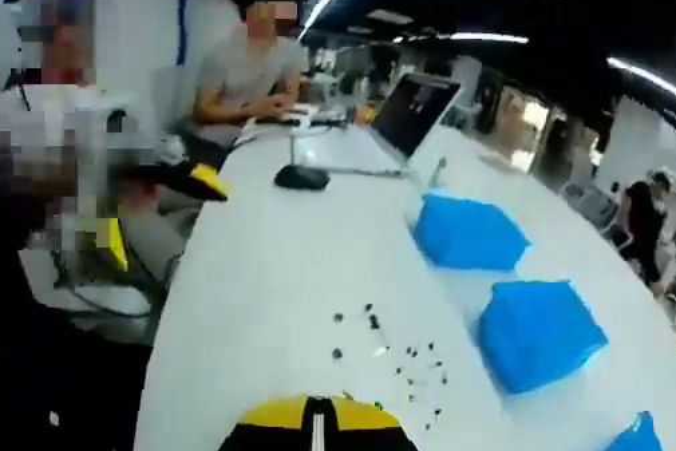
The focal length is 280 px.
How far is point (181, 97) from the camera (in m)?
1.07
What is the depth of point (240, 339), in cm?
24.8
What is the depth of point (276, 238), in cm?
37.3
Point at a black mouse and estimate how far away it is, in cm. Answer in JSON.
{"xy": [293, 177], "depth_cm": 48.2}
